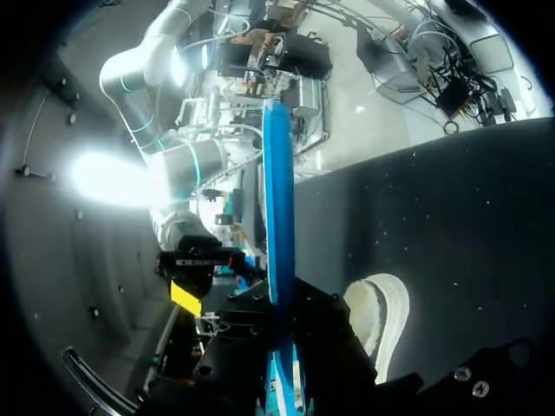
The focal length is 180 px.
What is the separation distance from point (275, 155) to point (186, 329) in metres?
5.46

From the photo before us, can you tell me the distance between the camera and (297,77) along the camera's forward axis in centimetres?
159.9

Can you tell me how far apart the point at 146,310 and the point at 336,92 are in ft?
17.33

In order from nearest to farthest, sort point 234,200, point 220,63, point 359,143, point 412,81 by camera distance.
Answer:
point 412,81 < point 359,143 < point 220,63 < point 234,200

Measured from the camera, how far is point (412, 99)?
2.030 ft

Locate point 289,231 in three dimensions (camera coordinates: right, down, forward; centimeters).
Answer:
(0.3, 0.8, 7.6)

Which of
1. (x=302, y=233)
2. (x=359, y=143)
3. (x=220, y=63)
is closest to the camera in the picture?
(x=302, y=233)

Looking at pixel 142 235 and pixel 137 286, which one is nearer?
pixel 137 286

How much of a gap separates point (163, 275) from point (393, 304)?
0.26 m

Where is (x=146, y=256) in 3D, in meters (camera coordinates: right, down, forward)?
(-3.356, 1.048, 3.527)

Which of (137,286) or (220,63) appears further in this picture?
(137,286)

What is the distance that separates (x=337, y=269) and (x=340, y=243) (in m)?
0.05

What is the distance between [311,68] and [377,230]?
6.711ft

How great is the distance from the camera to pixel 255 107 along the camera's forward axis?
6.008ft

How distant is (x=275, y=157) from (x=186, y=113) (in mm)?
2239

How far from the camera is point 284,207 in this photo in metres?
0.07

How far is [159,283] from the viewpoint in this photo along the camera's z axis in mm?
3989

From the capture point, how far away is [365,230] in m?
0.24

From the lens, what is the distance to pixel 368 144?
1.14 metres

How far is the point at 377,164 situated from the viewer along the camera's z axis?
0.21 metres

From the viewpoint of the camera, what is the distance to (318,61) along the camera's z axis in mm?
1403

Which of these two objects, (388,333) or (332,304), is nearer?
(332,304)

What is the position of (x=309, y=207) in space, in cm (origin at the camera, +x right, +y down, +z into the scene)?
(6.1, -1.4, 41.9)
